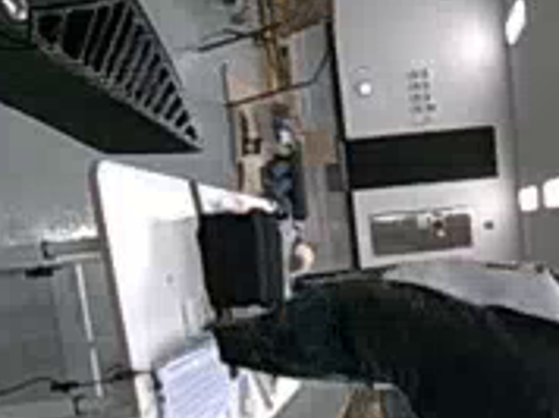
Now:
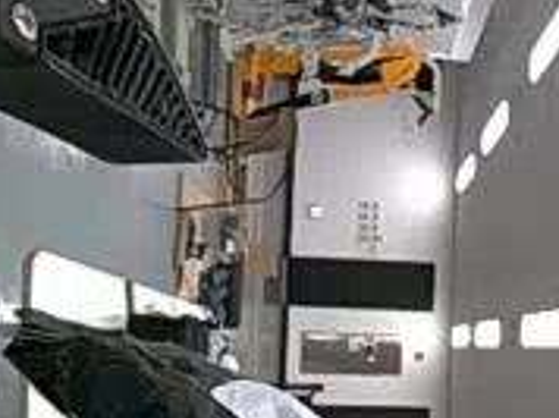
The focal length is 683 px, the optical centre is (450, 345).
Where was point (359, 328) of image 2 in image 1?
[426, 204]
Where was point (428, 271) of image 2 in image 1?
[488, 136]
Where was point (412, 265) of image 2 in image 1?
[471, 131]
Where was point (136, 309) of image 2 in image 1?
[205, 209]
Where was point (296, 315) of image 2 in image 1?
[362, 200]
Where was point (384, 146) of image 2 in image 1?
[426, 4]
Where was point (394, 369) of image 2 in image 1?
[465, 241]
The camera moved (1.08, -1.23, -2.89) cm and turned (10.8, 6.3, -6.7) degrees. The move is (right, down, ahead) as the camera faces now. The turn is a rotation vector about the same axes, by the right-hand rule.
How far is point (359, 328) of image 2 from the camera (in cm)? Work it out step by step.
Same point in image 1: (426, 204)
Lens distortion: small
Corrected for the turn = (426, 204) rotated by (-10.8, -6.3, 6.7) degrees = (360, 328)
Disparity in x = 360 − 359 = 1 px, too small to triangulate
Depth ≈ 778.8 cm
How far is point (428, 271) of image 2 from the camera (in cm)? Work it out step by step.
Same point in image 1: (488, 136)
Lens distortion: small
Corrected for the turn = (488, 136) rotated by (-10.8, -6.3, 6.7) degrees = (429, 272)
Disparity in x = 429 − 428 = 1 px, too small to triangulate
Depth ≈ 789.7 cm
